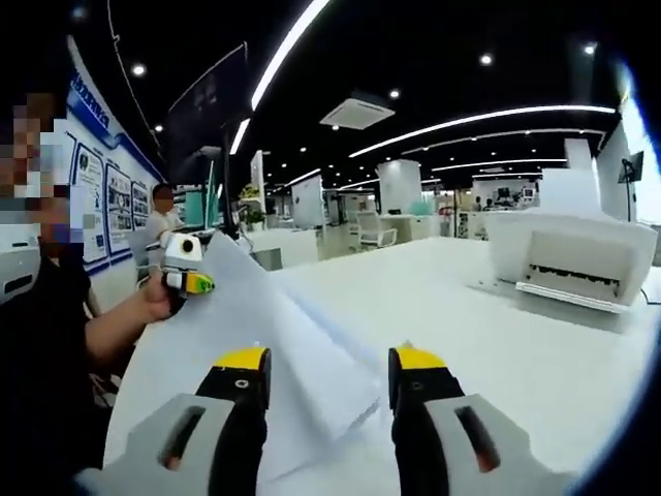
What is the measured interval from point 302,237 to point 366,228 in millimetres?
1760

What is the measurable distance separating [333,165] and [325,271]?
195.89 inches

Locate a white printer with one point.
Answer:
(573, 252)

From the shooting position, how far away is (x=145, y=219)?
9.449 ft

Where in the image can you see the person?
(42, 351)

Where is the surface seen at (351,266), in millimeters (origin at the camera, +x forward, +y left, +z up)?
(620, -63, -42)

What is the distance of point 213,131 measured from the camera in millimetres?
654

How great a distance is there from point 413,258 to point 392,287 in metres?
0.248

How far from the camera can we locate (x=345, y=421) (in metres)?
0.134

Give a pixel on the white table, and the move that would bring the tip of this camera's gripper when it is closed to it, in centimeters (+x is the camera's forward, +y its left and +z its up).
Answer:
(496, 342), offset (6.0, -19.0, -5.5)

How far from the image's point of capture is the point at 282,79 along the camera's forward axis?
2.220 metres

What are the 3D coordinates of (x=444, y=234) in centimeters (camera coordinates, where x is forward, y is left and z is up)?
(360.9, -212.1, 31.8)

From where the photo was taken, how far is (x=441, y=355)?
7.79 inches

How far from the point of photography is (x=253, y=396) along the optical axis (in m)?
0.062

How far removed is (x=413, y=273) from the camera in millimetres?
495

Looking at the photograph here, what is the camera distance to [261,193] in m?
3.367

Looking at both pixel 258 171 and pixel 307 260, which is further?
pixel 258 171

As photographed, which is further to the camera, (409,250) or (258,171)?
(258,171)

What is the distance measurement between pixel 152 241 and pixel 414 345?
2.122 m

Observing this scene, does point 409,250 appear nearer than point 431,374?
No
